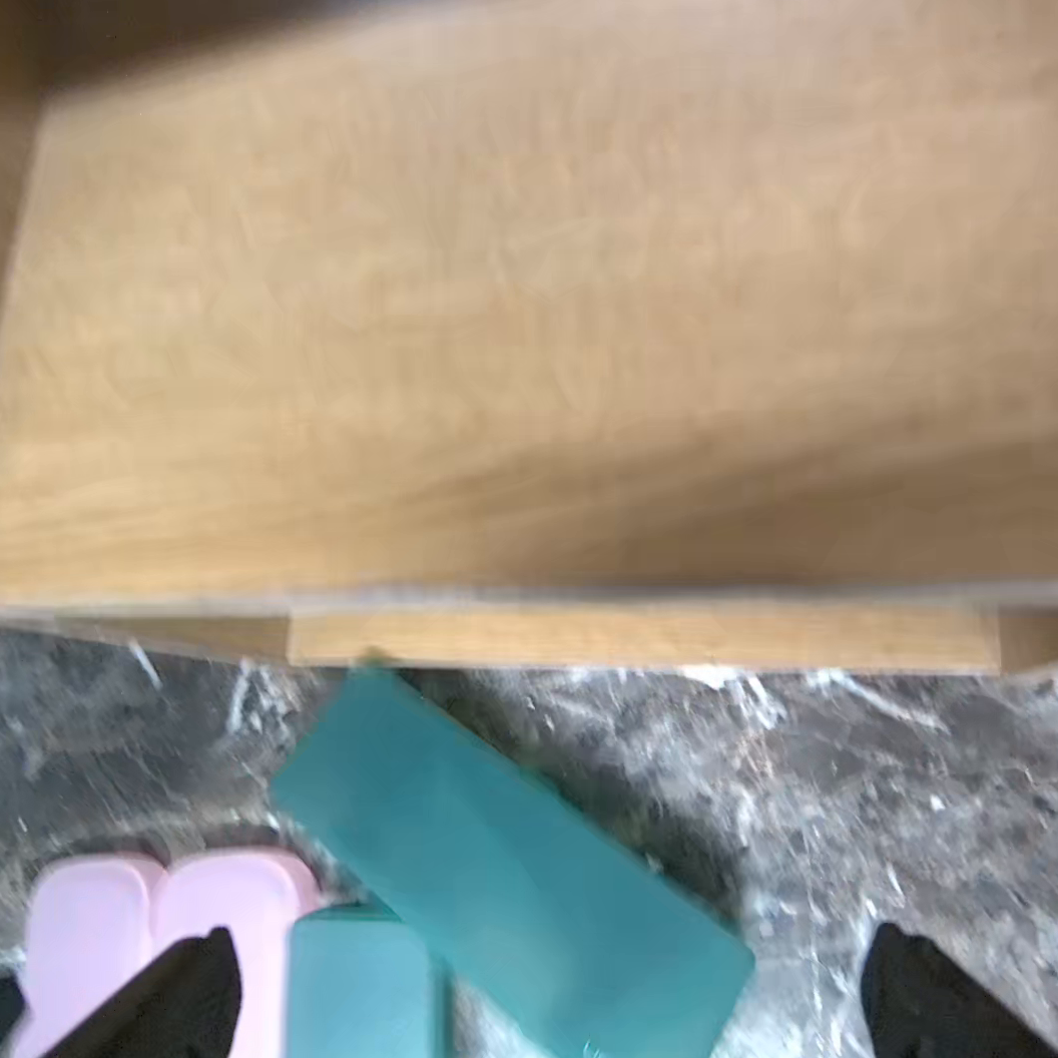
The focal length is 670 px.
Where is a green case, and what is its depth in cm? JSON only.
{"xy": [541, 910], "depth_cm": 25.2}
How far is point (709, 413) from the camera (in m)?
0.132
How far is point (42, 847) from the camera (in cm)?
38.0
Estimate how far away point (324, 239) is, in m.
0.171
